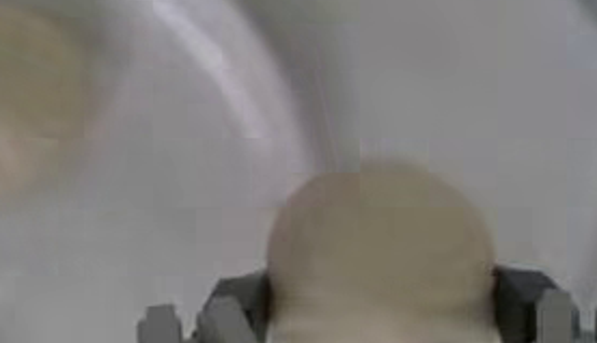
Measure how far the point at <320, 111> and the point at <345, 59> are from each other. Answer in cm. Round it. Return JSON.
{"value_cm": 3}
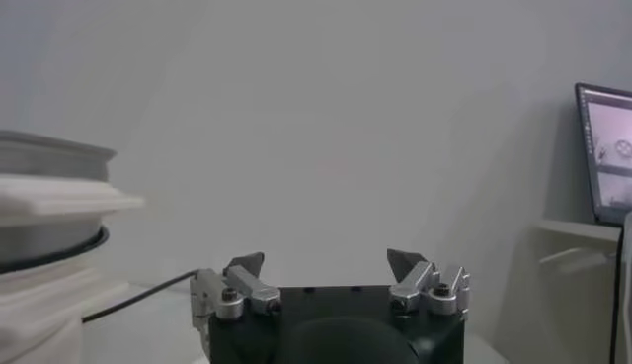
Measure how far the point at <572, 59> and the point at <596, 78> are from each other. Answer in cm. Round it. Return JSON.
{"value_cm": 6}
